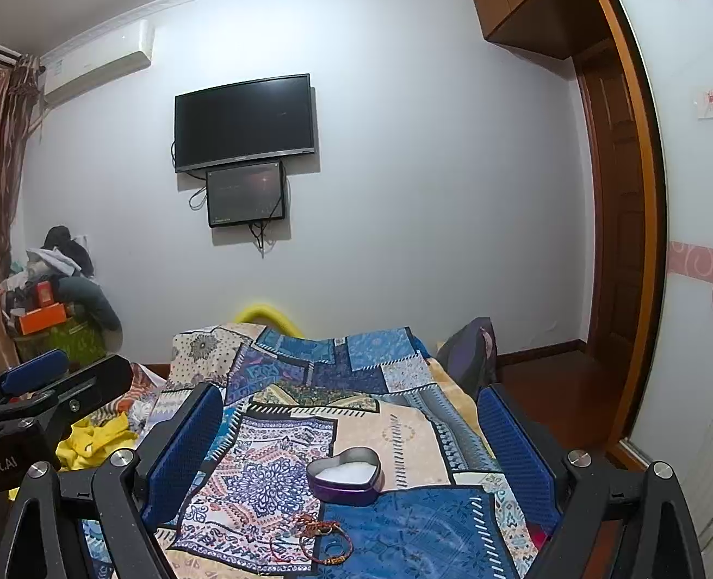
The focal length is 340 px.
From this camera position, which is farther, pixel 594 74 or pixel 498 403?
pixel 594 74

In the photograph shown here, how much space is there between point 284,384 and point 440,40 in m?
1.932

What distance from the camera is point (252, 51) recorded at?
1.421m

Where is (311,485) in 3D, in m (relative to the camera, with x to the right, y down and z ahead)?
(-0.056, 0.249, 0.374)

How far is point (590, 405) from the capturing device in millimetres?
1358

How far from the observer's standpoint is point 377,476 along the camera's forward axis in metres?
0.372

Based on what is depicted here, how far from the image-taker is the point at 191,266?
1607 millimetres

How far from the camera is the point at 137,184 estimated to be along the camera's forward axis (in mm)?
1490

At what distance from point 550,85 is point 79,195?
2.985 metres

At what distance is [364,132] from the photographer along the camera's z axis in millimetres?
1567

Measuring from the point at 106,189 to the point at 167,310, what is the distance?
0.815 meters

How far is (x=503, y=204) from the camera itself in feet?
5.585

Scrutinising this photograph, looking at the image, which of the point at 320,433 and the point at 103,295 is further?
the point at 103,295

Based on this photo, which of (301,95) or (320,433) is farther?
(301,95)

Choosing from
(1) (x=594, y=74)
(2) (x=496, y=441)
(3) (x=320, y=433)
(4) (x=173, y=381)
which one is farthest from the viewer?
(1) (x=594, y=74)

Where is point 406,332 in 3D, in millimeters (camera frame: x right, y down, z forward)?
(155, 134, 1028)

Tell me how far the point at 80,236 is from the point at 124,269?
0.401 metres

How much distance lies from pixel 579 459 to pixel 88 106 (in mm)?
2441

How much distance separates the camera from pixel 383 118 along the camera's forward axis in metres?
1.560

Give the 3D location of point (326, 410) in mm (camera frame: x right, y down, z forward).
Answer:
(-52, 214, 570)

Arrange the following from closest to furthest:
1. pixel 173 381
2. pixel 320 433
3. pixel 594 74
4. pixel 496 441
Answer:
pixel 496 441 < pixel 320 433 < pixel 173 381 < pixel 594 74

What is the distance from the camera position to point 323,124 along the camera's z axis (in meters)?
1.541

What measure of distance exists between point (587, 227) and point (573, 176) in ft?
1.099
